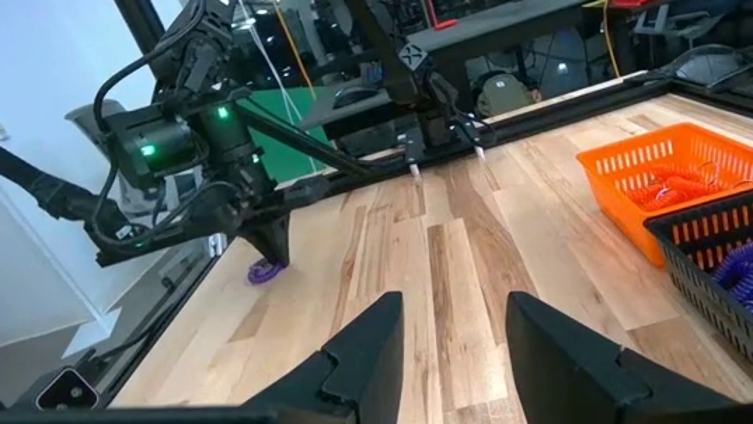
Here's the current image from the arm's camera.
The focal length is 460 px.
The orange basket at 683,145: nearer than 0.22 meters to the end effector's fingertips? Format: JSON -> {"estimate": false}
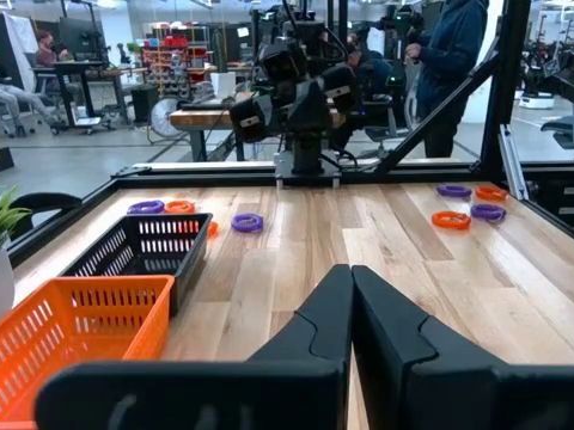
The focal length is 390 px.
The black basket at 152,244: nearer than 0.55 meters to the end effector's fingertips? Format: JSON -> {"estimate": true}
